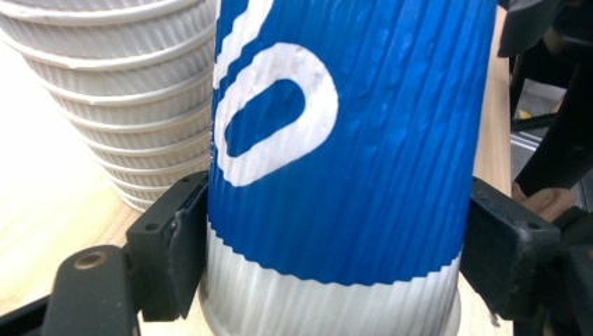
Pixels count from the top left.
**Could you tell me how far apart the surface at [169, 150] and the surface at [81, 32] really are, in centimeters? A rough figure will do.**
around 6cm

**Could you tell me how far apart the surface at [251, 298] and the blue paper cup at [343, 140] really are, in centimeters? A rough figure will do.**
around 4cm

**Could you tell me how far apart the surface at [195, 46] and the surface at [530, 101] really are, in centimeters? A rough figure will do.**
around 185cm

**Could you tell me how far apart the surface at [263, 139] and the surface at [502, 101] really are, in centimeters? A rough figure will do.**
around 32cm

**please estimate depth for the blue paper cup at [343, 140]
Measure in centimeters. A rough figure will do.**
around 5cm

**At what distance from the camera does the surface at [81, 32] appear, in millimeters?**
around 86mm

